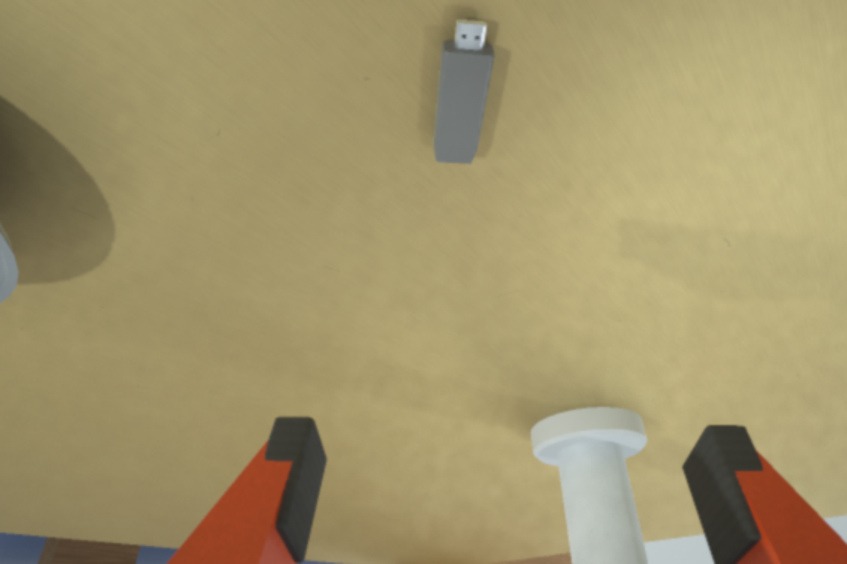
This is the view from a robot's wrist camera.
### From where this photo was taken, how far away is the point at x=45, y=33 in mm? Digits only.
138

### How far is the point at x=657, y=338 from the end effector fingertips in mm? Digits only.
215

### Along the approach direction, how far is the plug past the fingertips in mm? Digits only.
93

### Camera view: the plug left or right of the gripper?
left

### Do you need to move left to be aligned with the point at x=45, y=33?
Yes.

